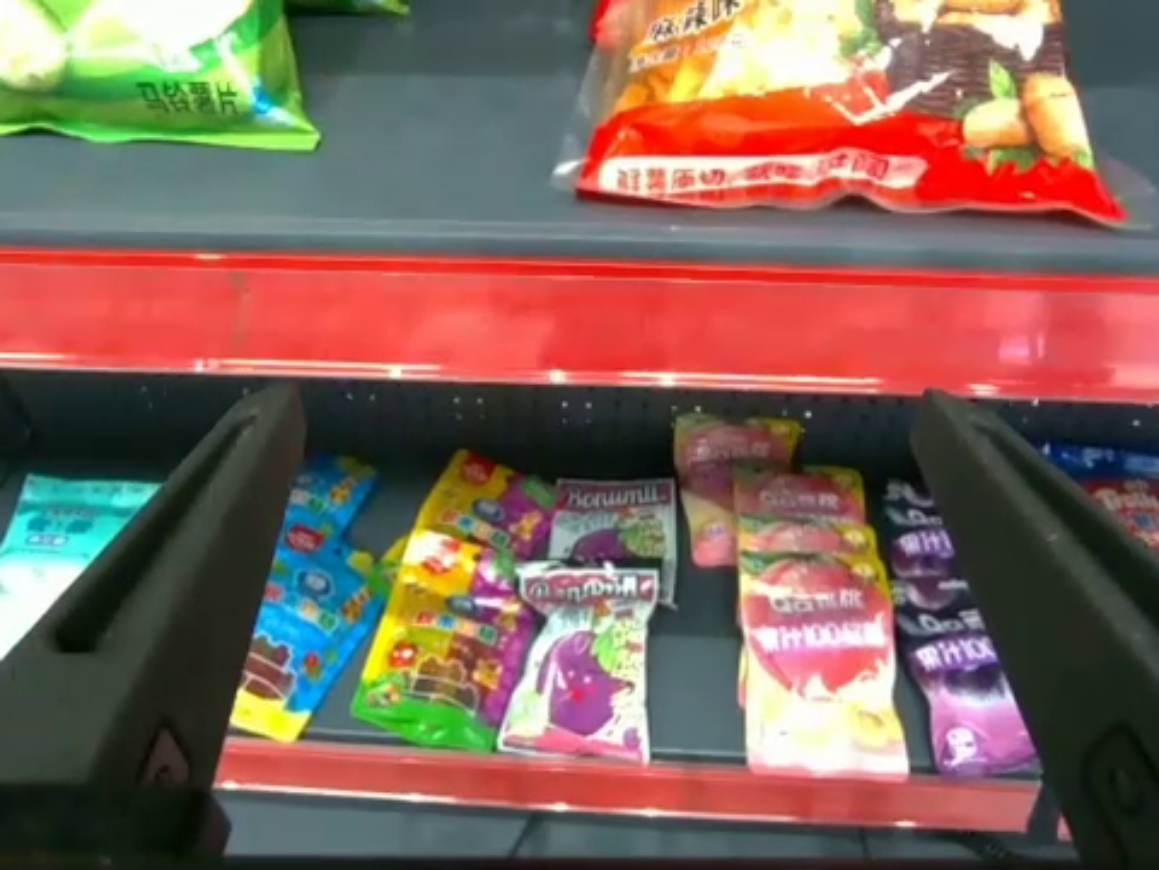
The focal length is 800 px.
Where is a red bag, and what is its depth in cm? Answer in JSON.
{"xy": [800, 105], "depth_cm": 25.7}
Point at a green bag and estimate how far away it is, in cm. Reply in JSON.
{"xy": [107, 71], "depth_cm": 29.1}
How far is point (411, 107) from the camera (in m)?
0.331
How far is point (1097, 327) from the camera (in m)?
0.250
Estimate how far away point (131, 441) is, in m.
0.742
